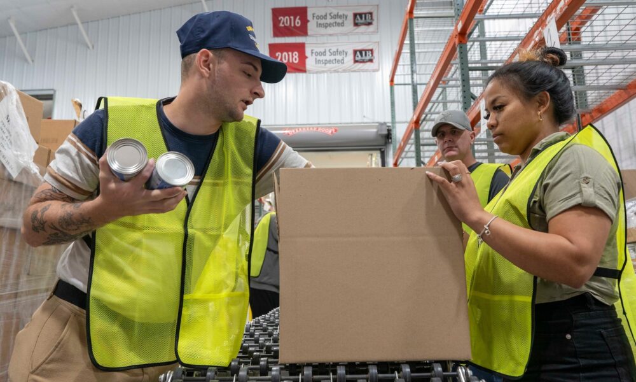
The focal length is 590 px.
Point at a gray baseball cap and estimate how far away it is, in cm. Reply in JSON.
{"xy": [451, 120], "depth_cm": 267.6}
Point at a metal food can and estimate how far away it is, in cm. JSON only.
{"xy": [171, 171], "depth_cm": 111.7}
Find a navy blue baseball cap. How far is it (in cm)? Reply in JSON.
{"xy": [226, 37], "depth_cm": 148.6}
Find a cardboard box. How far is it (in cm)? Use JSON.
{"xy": [369, 267], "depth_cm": 115.2}
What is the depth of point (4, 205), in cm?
217.3
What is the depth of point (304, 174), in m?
1.172
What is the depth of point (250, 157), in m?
1.474
